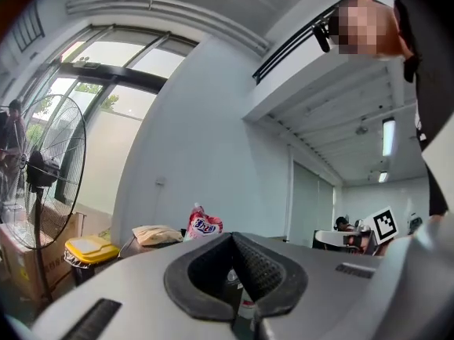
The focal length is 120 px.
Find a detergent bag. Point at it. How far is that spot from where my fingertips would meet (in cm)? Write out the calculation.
Where the fingertips would meet: pixel (239, 231), depth ≈ 11.0 cm
Detergent bag: pixel (205, 224), depth ≈ 60.3 cm
Ahead = object depth - fingertip depth = 60.3 - 11.0 = 49.3 cm
Right of the fingertips ≈ -14.9 cm
Down from the fingertips ≈ 20.4 cm
Straight-line distance = sqrt(ahead^2 + right^2 + down^2) = sqrt(49.3^2 + (-14.9)^2 + 20.4^2) = 55.4 cm
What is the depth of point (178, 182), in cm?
112.4
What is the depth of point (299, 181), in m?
2.50
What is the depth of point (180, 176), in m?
1.14
